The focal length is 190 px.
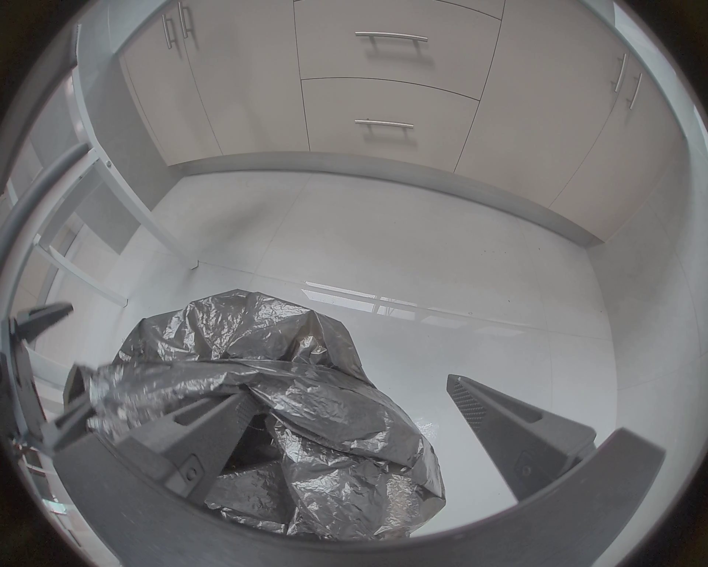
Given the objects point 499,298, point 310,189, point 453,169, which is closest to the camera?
point 499,298

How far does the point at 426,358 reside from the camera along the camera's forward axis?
1.170ft

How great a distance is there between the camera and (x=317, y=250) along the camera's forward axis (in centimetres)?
48.1

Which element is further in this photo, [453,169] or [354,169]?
[354,169]

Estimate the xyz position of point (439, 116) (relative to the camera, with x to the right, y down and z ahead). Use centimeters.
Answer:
(21.5, -42.1, 36.0)

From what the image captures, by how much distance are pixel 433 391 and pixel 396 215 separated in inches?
18.47

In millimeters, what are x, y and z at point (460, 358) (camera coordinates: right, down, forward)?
(225, 157, 355)

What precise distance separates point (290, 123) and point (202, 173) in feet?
2.02

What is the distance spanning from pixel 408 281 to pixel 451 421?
0.31 meters

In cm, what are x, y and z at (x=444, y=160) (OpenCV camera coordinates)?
(26.2, -35.6, 46.2)

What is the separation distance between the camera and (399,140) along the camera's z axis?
446 mm

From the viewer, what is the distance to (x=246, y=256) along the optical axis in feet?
1.55

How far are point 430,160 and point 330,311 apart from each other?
1.657 feet

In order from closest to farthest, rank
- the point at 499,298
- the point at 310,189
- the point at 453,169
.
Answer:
the point at 499,298 < the point at 453,169 < the point at 310,189

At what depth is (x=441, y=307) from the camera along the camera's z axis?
0.41m

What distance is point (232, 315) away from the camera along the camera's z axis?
104 millimetres

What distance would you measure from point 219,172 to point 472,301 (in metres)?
1.10

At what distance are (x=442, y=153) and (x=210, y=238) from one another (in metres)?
0.74

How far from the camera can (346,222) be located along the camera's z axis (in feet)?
1.73

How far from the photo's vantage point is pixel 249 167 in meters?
0.67

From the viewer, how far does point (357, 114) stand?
15.88 inches

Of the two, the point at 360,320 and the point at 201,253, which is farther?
the point at 201,253

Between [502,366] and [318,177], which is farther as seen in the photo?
[318,177]
